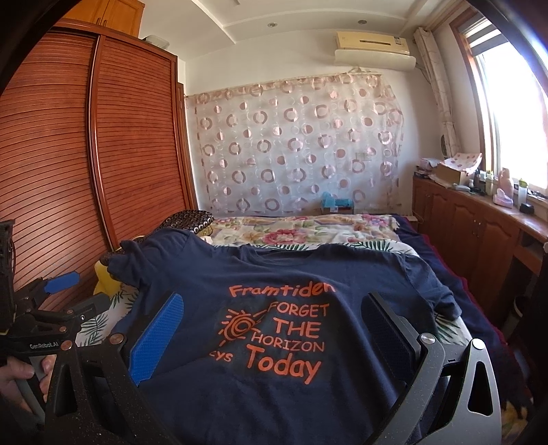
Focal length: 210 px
Q1. Camera-to-point (375,310) range? Tell me briefly.
A1. The depth of point (375,310) is 93 mm.

Q2. In this picture, how far from the camera is point (237,108)? Tell me briefly.
A2. The z-distance from the camera to point (237,108) is 1925 mm.

Q3. Please report the distance between the lens and point (201,333). Tell me briefly.
A3. The distance between the lens and point (201,333) is 260 mm.

Q4. How much is the distance from point (340,239) to point (201,333)? Tell me briefly.
A4. Going straight from point (340,239) to point (201,333) covers 962 mm.

Q5. What depth does the camera see point (340,239) at? Tell me briefly.
A5. Point (340,239) sits 1096 mm from the camera.

